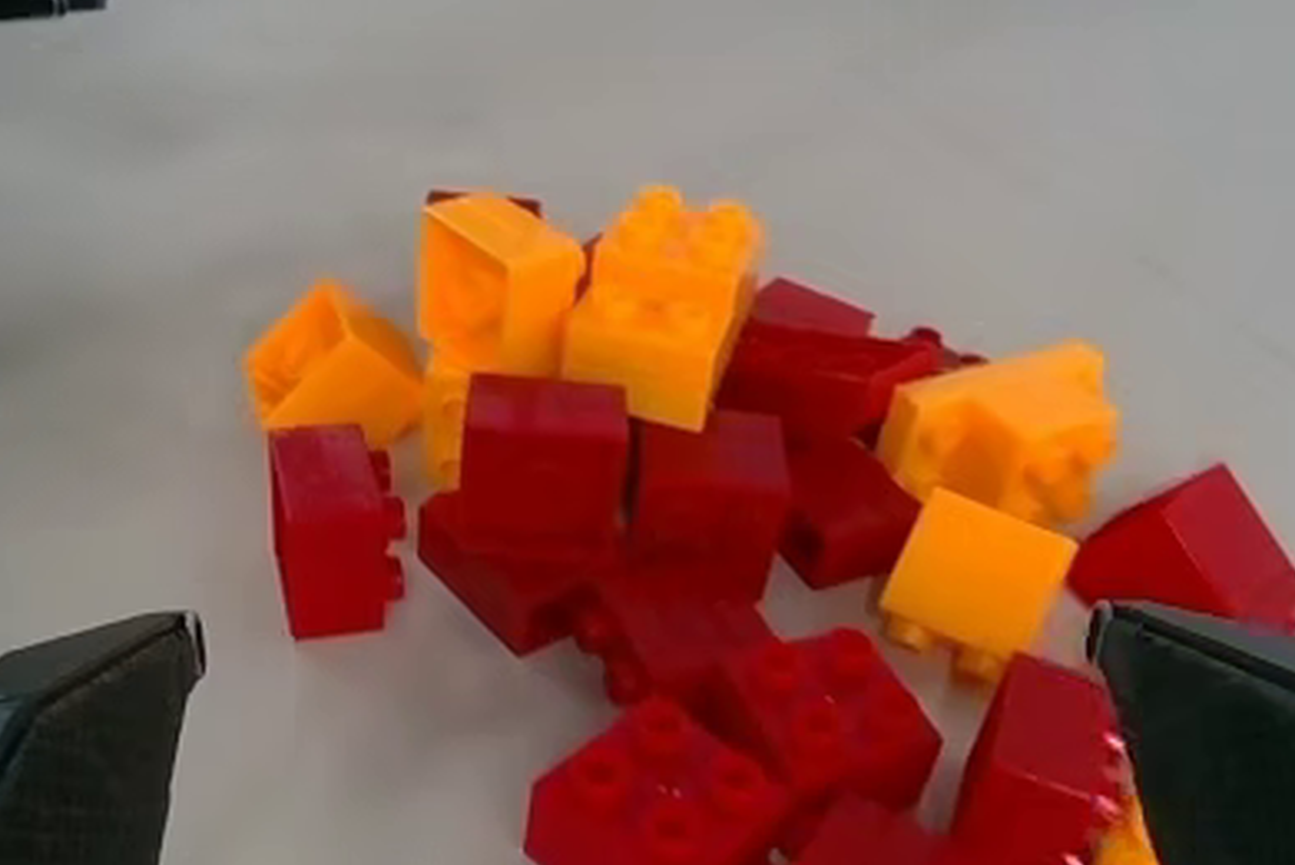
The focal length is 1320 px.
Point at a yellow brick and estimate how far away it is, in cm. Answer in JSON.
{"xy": [329, 366], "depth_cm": 29.7}
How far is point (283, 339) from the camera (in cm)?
31.6
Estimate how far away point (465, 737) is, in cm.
25.1
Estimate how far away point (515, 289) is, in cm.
27.2
